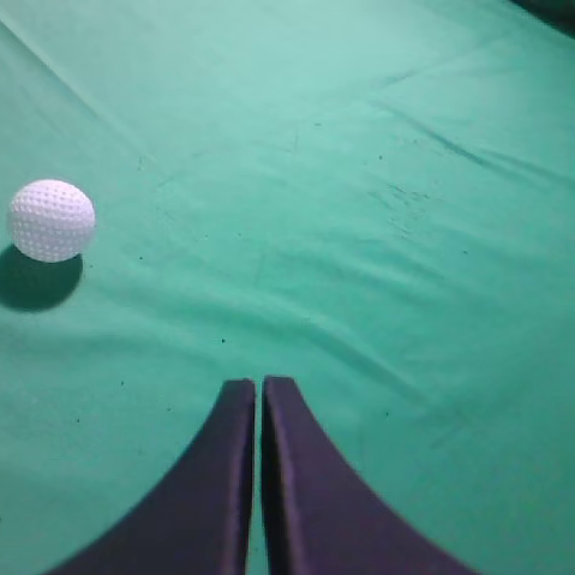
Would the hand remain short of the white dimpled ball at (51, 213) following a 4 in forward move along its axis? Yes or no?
Yes.
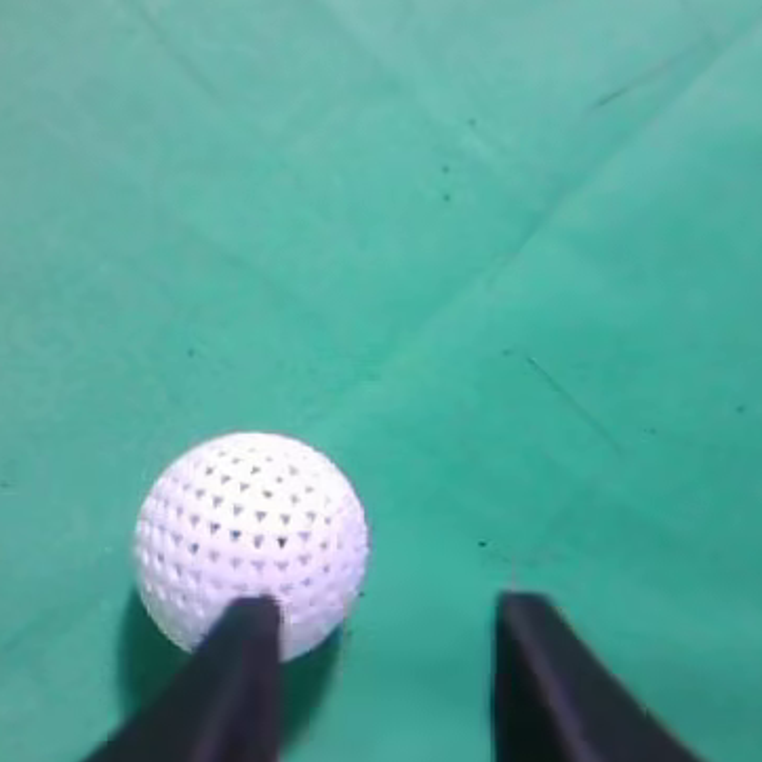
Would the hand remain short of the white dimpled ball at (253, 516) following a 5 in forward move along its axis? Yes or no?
No.
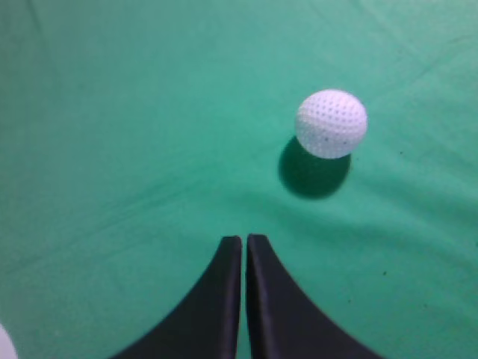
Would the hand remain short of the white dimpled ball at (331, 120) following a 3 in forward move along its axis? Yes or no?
Yes.
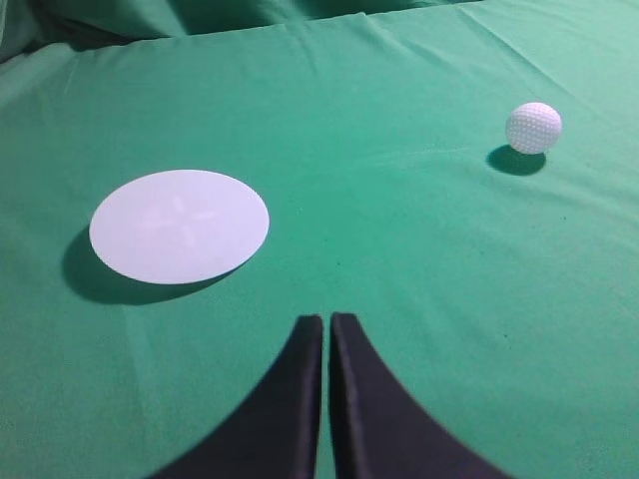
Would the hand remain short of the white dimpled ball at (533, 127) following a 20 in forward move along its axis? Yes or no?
No.
